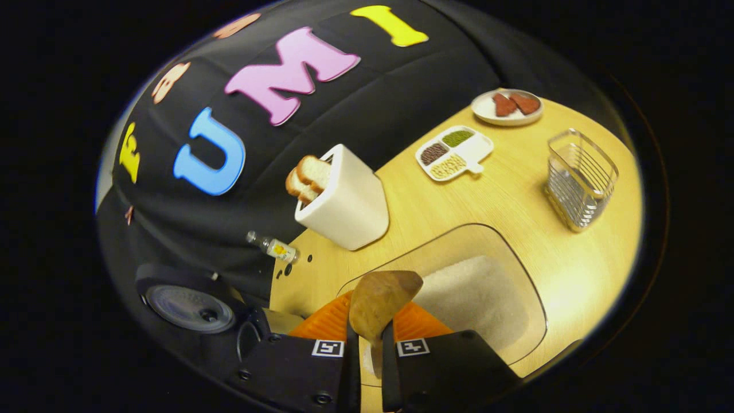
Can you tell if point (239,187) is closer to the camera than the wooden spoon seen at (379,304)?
no
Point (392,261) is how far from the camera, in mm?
333 millimetres
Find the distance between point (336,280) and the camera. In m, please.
0.408 metres
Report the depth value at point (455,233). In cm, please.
27.8 centimetres
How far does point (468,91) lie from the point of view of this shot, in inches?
19.3 inches
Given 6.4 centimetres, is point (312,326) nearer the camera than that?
no
